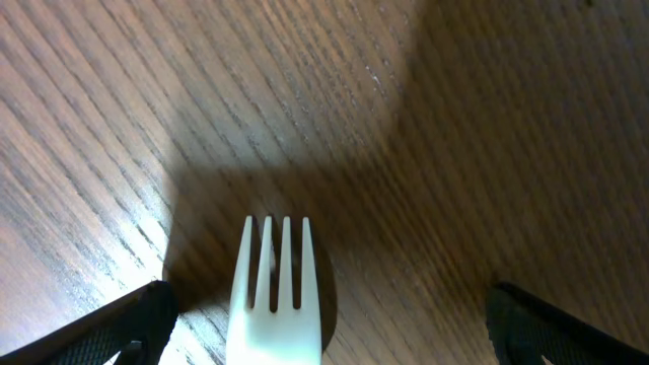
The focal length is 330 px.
I'd like the distance from the camera to the spot at (489, 144).
Roughly 8.8 cm.
Using depth, how far is the spot at (94, 39) from the spot at (207, 344)?
Roughly 9.1 cm.
How far are the spot at (489, 144) and the spot at (264, 268) from each other?
Roughly 6.9 cm.
Let me know the depth of the spot at (634, 103).
Roughly 8.6 cm.
The spot at (634, 103) and the spot at (505, 232): distance?
Roughly 4.7 cm.
